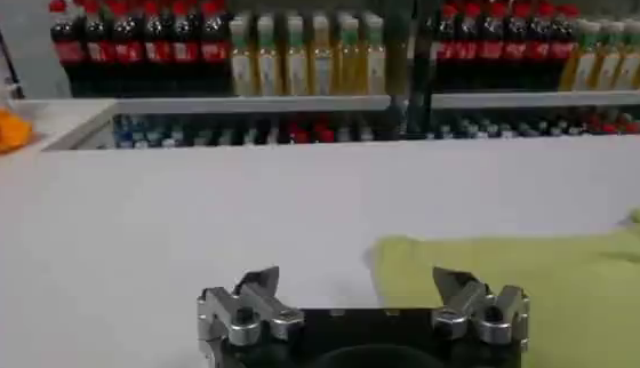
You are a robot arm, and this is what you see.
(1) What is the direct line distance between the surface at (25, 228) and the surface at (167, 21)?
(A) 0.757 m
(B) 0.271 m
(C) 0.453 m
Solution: (A)
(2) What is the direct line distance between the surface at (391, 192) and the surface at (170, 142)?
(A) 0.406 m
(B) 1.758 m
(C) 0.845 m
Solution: (C)
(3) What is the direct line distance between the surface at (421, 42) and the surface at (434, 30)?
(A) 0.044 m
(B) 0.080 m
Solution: (A)
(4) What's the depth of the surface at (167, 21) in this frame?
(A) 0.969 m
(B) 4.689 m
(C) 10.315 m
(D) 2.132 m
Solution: (A)
